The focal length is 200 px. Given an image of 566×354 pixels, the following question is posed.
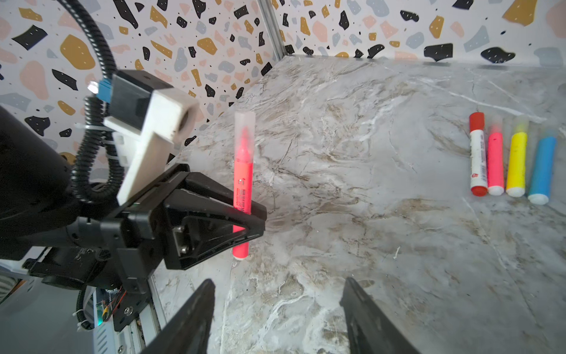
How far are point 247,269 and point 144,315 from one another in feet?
0.67

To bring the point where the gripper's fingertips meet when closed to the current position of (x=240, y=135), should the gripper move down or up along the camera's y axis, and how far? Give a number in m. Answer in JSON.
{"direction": "up", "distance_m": 0.078}

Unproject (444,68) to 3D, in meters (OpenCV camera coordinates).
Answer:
(0.354, -0.212, 0.423)

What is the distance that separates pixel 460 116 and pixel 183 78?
2.323 feet

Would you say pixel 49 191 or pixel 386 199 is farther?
pixel 386 199

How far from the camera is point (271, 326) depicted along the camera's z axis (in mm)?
270

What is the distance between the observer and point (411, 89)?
42.6 cm

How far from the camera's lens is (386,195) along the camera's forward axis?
0.32 meters

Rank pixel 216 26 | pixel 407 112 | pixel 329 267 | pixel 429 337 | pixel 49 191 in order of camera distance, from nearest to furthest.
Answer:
pixel 49 191 < pixel 429 337 < pixel 329 267 < pixel 407 112 < pixel 216 26

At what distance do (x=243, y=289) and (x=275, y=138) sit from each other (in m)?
0.32

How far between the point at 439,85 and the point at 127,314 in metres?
0.71

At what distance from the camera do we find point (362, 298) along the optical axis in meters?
0.08

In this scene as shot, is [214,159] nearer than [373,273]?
No

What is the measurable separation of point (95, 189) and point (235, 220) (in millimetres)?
110

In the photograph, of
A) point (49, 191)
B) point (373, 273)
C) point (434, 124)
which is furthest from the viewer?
point (434, 124)

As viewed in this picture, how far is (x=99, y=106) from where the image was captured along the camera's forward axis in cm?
14.2

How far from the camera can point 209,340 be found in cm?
28.8

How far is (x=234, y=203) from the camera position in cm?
17.3

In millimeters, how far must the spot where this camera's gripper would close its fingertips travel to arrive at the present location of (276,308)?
224

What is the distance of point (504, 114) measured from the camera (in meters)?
0.32

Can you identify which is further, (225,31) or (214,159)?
(225,31)

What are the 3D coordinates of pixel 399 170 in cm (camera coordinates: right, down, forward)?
(20.0, -0.8, 33.1)

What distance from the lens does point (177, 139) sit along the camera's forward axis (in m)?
0.14

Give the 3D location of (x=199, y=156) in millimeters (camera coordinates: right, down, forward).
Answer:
(-231, -50, 579)

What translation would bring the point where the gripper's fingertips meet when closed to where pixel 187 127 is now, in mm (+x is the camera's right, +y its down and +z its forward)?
(-71, -85, 61)

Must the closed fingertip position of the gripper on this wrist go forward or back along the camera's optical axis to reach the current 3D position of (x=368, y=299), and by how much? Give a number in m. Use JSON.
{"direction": "back", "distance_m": 0.017}

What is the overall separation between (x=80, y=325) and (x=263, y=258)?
0.38 m
